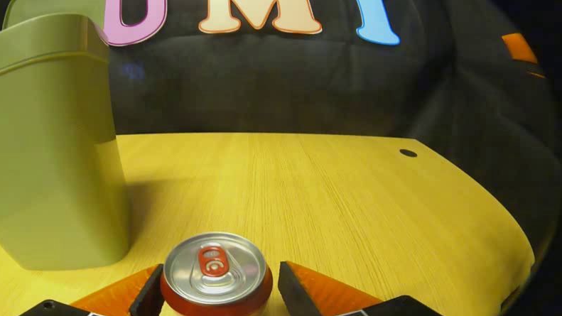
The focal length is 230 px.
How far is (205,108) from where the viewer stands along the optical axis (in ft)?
2.049

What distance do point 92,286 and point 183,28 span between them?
0.691 metres

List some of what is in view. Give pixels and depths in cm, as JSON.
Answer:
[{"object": "pop can", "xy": [217, 285], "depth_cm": 9.3}]

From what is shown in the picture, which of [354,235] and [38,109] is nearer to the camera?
[38,109]

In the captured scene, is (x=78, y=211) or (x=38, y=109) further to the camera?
(x=78, y=211)

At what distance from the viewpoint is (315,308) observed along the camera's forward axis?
8.7cm

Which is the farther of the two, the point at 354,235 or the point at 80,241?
the point at 354,235

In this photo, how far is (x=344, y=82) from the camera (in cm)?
62.6

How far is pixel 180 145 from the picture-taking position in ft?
1.776

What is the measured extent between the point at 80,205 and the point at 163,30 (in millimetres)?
608

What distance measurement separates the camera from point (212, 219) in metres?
0.288

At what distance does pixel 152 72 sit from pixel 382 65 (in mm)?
689

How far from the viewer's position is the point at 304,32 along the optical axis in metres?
0.558

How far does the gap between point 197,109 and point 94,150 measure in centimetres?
49.7

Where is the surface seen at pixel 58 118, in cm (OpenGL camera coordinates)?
(-16.5, 3.9, -10.8)

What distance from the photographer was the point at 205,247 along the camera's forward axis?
0.110m

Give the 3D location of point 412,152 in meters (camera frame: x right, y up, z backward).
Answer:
(0.400, 0.023, -0.601)

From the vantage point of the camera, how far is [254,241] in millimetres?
258
